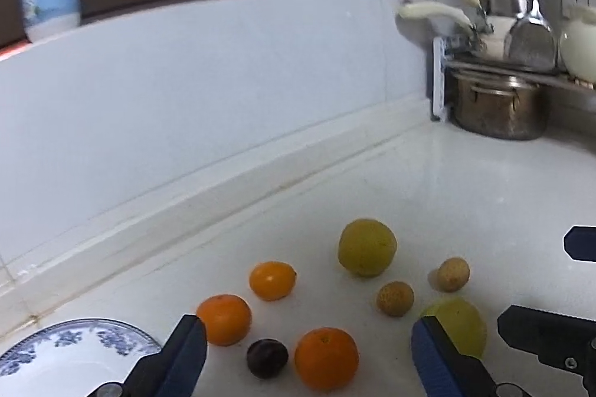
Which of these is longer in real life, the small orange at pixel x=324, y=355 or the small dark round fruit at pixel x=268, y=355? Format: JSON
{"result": "small orange"}

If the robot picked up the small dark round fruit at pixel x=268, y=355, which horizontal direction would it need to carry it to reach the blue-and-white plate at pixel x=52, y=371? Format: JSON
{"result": "left"}

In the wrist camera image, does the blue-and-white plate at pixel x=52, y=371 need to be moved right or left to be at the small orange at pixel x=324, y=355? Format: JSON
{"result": "right"}

